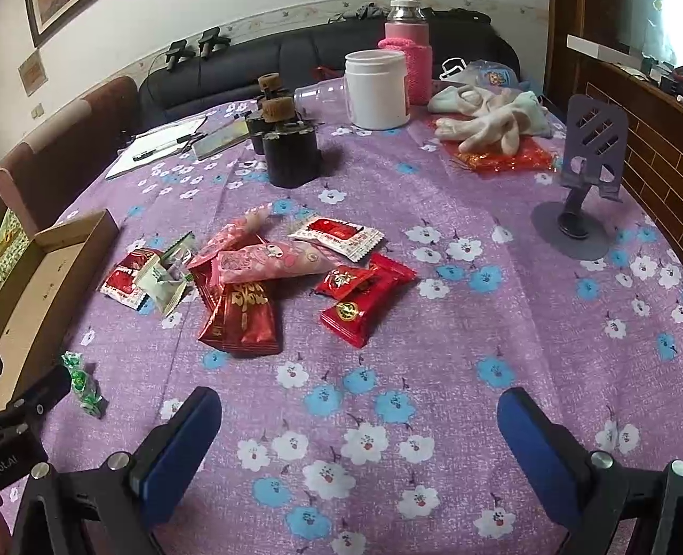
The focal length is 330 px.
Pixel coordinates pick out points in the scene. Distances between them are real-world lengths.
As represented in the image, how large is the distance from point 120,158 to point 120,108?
4.177ft

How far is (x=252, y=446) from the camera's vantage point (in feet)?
0.551

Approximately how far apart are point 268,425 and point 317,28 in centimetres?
159.6

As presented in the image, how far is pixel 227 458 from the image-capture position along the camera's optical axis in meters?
0.164

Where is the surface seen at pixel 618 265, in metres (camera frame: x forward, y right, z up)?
(0.213, 0.244, 0.014)

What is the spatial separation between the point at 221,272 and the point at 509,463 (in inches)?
8.46

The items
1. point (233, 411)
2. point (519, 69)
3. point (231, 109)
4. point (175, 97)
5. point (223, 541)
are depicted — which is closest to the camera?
point (223, 541)

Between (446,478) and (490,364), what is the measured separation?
75 millimetres

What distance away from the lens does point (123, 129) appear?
1362 millimetres

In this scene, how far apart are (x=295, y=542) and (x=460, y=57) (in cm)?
159.1

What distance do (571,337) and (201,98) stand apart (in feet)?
5.413

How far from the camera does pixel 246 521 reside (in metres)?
0.136

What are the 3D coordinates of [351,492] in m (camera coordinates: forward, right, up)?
(0.143, 0.004, -0.111)

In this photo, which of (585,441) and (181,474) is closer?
(181,474)

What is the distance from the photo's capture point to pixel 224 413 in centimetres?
18.4

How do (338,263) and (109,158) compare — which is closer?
(338,263)

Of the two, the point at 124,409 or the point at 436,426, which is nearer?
the point at 436,426

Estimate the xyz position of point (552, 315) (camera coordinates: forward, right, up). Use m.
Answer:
(0.194, 0.146, -0.025)

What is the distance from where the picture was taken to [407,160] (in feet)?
1.061

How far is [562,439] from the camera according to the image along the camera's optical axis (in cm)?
6.5

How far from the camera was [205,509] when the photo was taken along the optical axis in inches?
5.57

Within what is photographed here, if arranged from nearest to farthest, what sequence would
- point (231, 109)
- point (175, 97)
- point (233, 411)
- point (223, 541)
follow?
point (223, 541)
point (233, 411)
point (231, 109)
point (175, 97)

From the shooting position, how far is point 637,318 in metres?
0.175
